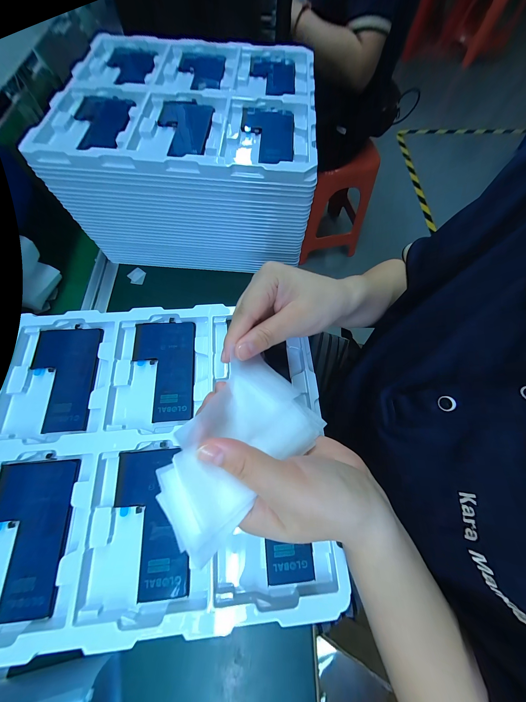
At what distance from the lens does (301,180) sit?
0.246m

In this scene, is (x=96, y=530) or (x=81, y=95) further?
(x=81, y=95)

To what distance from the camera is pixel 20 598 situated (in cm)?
17.1

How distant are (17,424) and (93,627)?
0.181m

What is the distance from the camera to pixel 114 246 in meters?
0.352

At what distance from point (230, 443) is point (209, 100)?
0.409 metres

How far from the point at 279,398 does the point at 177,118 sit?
409 millimetres

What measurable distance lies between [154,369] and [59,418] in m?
0.096

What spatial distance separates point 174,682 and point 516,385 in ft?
1.273

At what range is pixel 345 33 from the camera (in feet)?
1.834

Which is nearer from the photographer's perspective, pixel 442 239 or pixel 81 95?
pixel 442 239

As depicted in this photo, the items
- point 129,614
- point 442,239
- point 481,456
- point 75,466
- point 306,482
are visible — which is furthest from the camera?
point 442,239

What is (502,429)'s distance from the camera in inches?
5.67

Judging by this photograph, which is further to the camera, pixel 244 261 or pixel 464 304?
pixel 244 261

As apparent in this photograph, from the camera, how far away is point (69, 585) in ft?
0.574

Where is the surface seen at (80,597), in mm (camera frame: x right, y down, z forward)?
(-141, 190, 173)

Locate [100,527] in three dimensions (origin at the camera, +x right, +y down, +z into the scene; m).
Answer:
(-0.137, 0.149, 0.189)

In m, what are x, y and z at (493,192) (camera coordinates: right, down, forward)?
(0.182, -0.125, 0.177)

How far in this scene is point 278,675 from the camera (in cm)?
22.4

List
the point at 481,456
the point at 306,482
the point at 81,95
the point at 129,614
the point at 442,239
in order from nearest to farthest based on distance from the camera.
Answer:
the point at 306,482
the point at 481,456
the point at 129,614
the point at 442,239
the point at 81,95

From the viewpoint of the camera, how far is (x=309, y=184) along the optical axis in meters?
0.251

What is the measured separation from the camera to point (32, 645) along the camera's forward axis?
160 mm

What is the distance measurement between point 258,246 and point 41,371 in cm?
30.5
